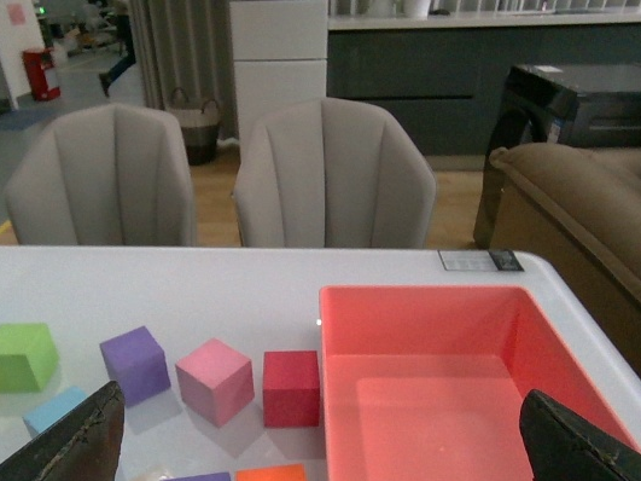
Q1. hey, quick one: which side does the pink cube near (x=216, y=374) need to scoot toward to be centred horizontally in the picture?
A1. right

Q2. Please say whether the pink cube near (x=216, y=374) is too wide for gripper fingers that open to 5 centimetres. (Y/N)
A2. Y

